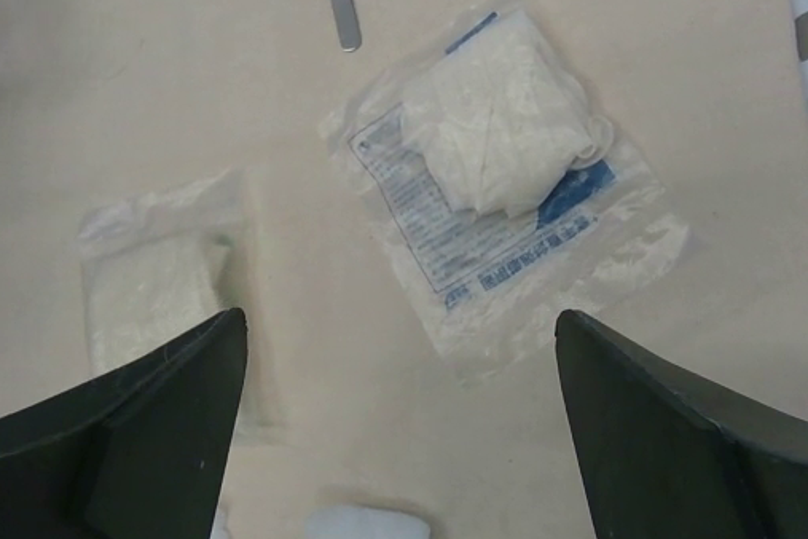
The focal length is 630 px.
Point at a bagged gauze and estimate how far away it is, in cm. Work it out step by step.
Pixel: (498, 120)
Endpoints: (447, 54), (549, 191)
Span in pixels = √((549 − 447)² + (191 − 54)²) = 171 px
Real span ≈ 6.9 cm
Depth = focal length × real span ÷ span in pixels = 630 × 6.9 ÷ 171 = 25.4 cm
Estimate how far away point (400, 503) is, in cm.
24.2
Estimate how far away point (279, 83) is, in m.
0.292
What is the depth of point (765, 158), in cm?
21.1
